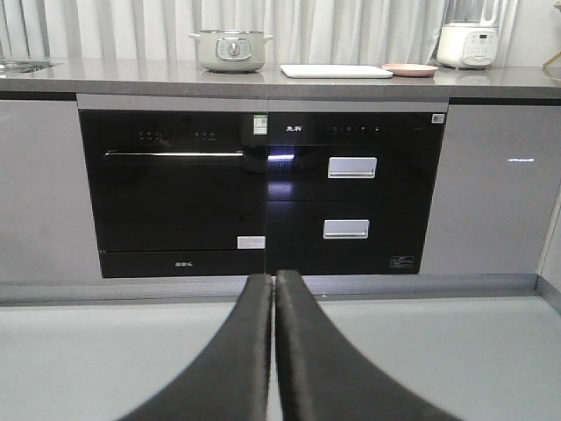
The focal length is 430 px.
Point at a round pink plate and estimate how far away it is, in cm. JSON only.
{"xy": [409, 69], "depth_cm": 153.7}
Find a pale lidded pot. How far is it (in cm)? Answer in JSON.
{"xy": [230, 49], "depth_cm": 146.9}
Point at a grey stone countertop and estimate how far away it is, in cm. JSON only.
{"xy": [132, 83], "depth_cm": 131.6}
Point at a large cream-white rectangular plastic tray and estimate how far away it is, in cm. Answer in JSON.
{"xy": [335, 71], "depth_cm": 156.4}
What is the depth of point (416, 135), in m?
1.44
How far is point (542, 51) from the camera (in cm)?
196.0
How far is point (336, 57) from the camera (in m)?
1.95
